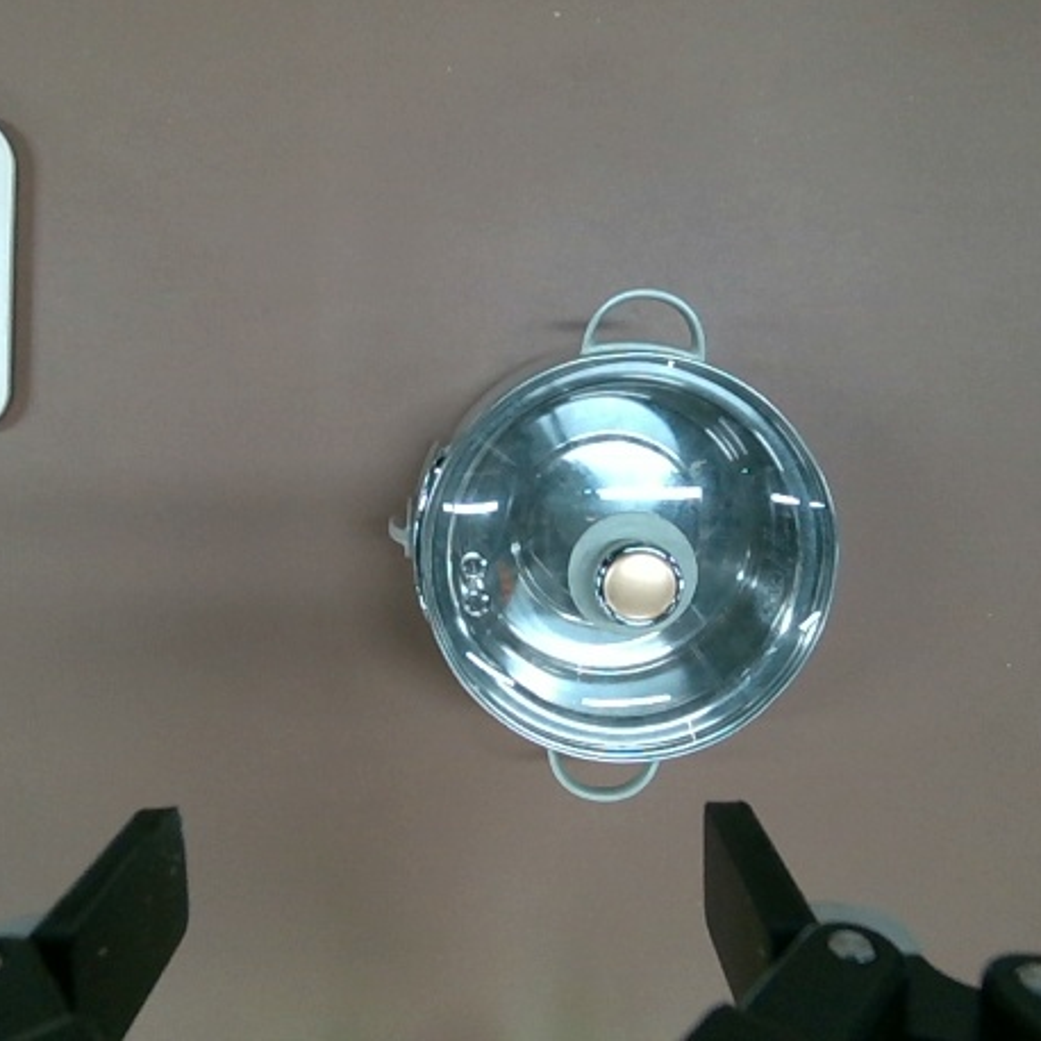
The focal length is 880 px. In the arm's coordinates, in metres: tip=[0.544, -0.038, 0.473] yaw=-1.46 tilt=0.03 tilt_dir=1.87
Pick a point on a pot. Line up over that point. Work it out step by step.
Pot: at (617, 535)
Going straight down, the gripper lands at: (499, 518)
Offset right in the picture ≈ 0.067 m
Offset up in the picture ≈ 0.002 m
Picture right, in the arm's axes = (cos(yaw), sin(yaw)) = (cos(-1.46), sin(-1.46)) = (0.111, -0.994)
Picture up, in the arm's axes = (-sin(yaw), cos(yaw)) = (0.994, 0.111)
Move = offset right × picture right + offset up × picture up = 0.067 × (0.111, -0.994) + 0.002 × (0.994, 0.111) = (0.009, -0.066) m
Target = tip + move = (0.544, -0.038) + (0.009, -0.066) = (0.553, -0.104) m
Distance to move = √(0.009² + (-0.066)²) = 0.067 m
Lined up before the move (within 0.02 m)? 0.067 ≥ 0.02, so no
